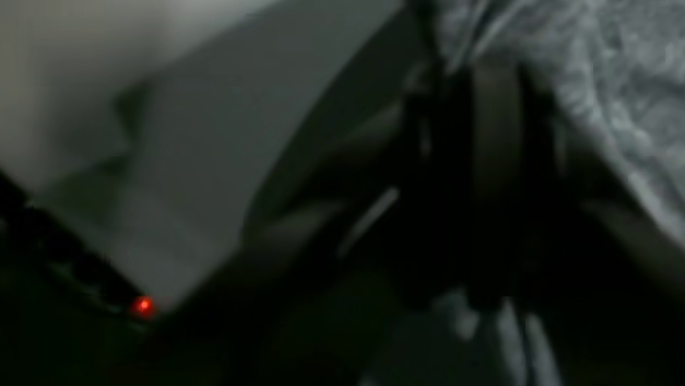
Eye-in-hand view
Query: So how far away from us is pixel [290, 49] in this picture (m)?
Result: 0.158 metres
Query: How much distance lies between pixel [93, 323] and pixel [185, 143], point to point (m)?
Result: 0.045 metres
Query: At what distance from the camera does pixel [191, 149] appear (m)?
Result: 0.154 metres
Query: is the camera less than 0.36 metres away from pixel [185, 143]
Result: Yes
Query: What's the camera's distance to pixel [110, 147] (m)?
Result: 0.148 metres
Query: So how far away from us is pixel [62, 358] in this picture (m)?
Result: 0.149 metres
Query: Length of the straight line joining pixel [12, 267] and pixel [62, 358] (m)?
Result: 0.023 metres
